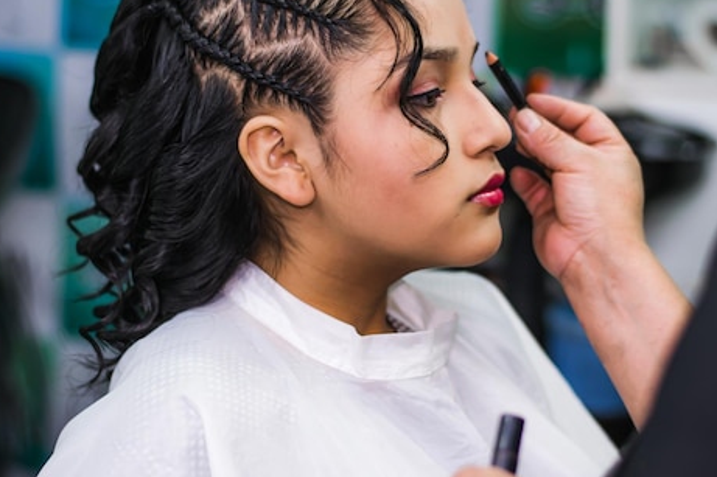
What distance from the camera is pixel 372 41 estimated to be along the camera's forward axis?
1.18m

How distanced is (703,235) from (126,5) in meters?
2.35

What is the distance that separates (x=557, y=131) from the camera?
4.34 feet

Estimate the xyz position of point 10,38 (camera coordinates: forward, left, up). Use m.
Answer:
(3.29, 1.07, 0.61)

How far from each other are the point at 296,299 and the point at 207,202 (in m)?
0.15

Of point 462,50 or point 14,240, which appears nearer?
point 462,50

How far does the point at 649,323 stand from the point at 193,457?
54 centimetres

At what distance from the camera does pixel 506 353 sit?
146cm

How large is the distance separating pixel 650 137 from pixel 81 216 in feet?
6.32

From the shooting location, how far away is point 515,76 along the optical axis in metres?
3.22

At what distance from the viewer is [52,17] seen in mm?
3252

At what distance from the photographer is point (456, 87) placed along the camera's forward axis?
1211 millimetres

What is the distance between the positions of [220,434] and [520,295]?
6.26 ft

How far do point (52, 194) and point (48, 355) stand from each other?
51 cm

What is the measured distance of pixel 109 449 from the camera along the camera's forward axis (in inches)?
40.3

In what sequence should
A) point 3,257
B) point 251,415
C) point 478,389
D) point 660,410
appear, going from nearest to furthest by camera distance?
point 660,410 < point 251,415 < point 478,389 < point 3,257

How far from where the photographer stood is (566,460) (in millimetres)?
1300

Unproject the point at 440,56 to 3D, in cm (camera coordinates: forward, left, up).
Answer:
(119, -9, 20)

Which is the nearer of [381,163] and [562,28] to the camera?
[381,163]

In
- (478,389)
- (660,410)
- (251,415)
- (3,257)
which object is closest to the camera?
(660,410)

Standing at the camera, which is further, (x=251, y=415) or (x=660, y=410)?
(x=251, y=415)

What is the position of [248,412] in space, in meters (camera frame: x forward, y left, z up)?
(1.08, 0.11, -0.17)

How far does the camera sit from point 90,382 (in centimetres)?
131
